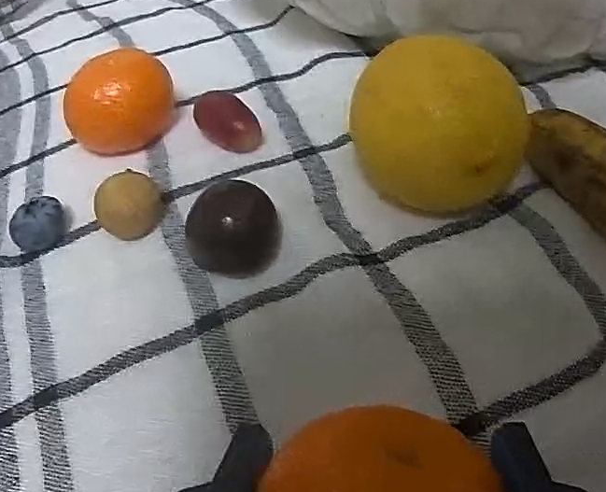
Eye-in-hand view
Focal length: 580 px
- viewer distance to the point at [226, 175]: 20.8 cm
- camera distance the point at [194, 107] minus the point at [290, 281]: 5.3 cm
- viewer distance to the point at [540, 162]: 18.4 cm
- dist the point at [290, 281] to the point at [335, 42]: 15.6 cm
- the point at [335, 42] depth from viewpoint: 27.6 cm
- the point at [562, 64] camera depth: 25.2 cm
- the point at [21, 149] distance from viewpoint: 24.1 cm
